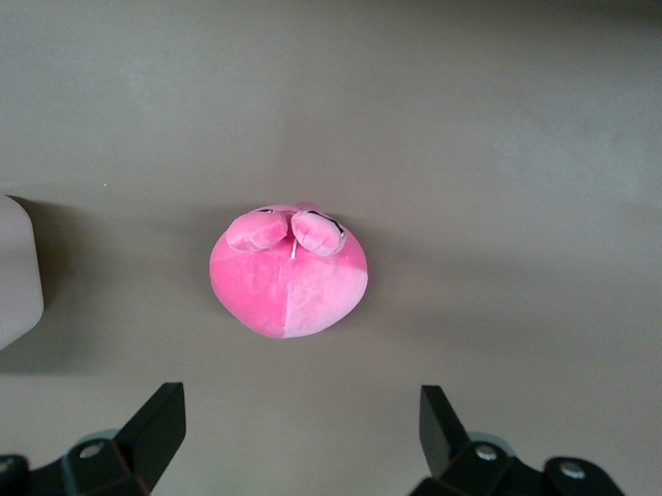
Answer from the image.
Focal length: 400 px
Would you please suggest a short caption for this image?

Pink plush before a robot gripper

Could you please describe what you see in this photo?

A round pink plush object with two small flaps on top sits on a plain grey surface. The dark jaws of a gripper reach in from the bottom corners. Part of a pale, rounded object is visible at the left edge.

Tell the distance of the fingers tips to the toy near [289, 271]. Answer in a sentence.

I'd put it at 25.5 cm.

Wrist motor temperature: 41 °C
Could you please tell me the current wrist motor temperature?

The wrist motor temperature is 41 °C.

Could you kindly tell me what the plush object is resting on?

The plush object is resting on a plain grey surface.

